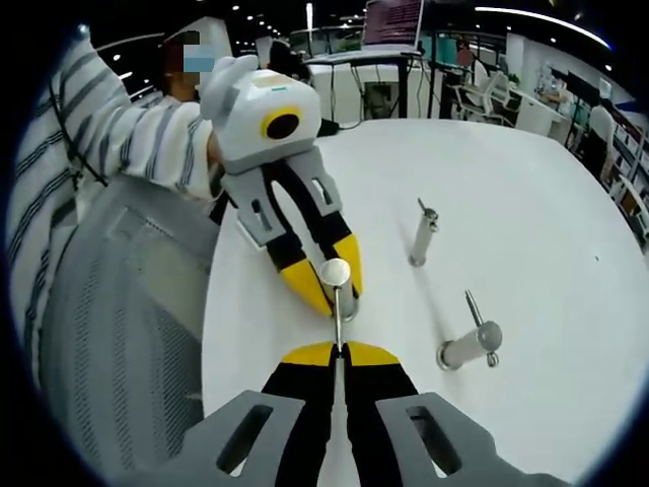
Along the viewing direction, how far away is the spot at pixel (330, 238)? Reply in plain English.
Depth: 6 inches.

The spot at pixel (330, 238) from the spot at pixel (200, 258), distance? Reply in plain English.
Approximately 7 inches.

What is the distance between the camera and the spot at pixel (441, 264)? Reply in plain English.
Somewhere near 8 inches.

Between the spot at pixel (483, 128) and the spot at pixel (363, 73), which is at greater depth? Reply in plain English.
The spot at pixel (363, 73) is further away.

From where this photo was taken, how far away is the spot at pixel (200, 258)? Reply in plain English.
Somewhere near 9 inches.

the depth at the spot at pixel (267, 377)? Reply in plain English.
The spot at pixel (267, 377) sits about 6 inches away.

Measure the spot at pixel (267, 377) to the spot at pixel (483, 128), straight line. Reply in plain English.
27 inches or so.

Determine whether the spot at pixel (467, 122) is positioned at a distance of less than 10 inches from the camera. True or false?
False

